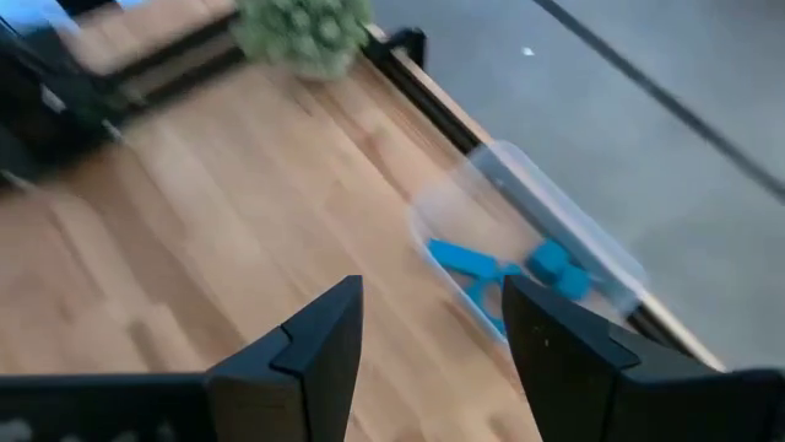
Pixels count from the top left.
the blue cube @ (548,258) left/right of gripper:
right
the blue cube @ (548,258) forward offset from fingertips along the approach axis:
0.28 m
